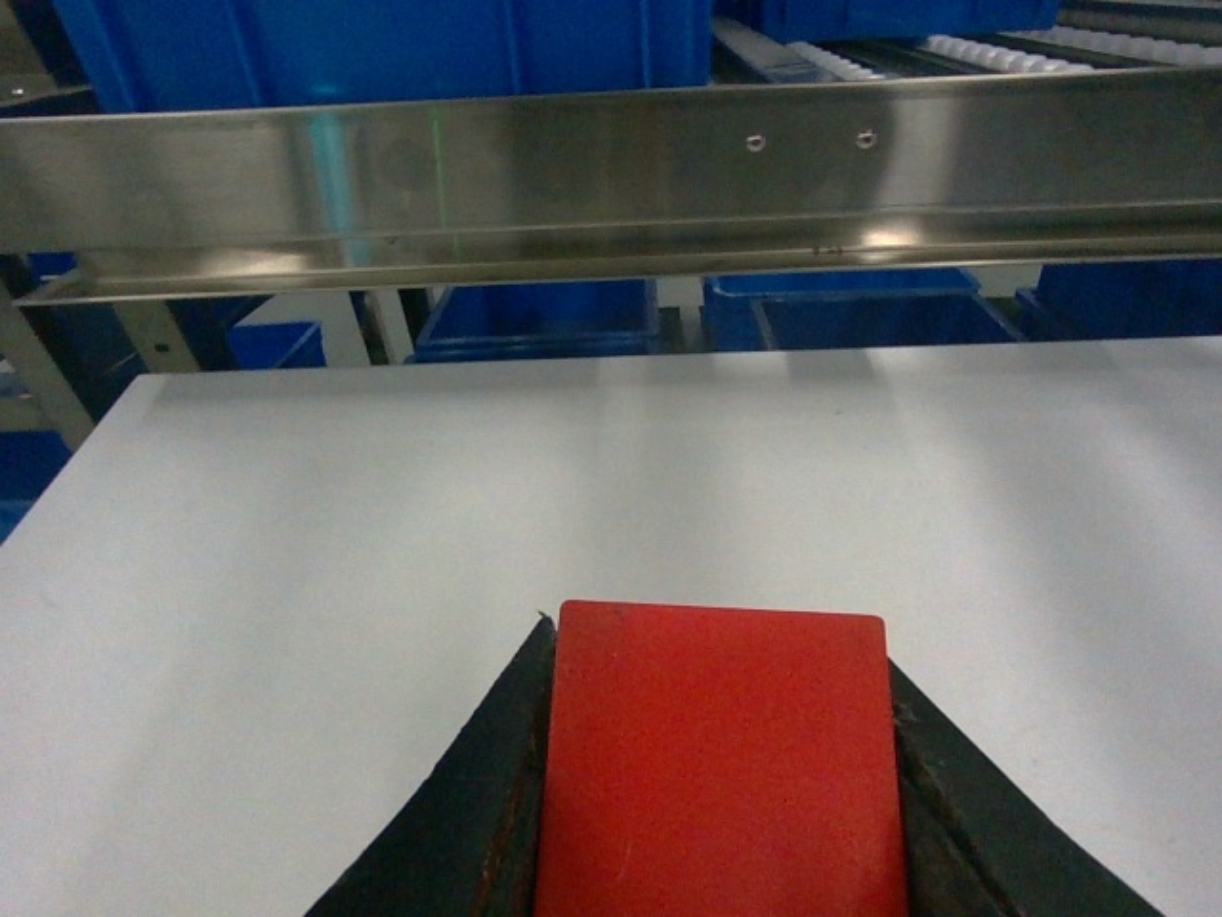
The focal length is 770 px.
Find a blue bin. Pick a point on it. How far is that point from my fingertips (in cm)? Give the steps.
Where the fingertips would meet: at (697, 649), depth: about 10.1 cm
Blue bin: at (155, 56), depth: about 38.2 cm
Forward = object depth - fingertip depth = 38.2 - 10.1 = 28.1 cm
Right of the fingertips: about -24.8 cm
Down from the fingertips: about -23.4 cm
Straight-line distance = sqrt(forward^2 + right^2 + down^2) = sqrt(28.1^2 + (-24.8)^2 + (-23.4)^2) = 44.2 cm
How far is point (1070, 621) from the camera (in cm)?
36.1
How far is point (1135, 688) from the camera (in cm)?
33.4
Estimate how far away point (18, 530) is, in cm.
43.3
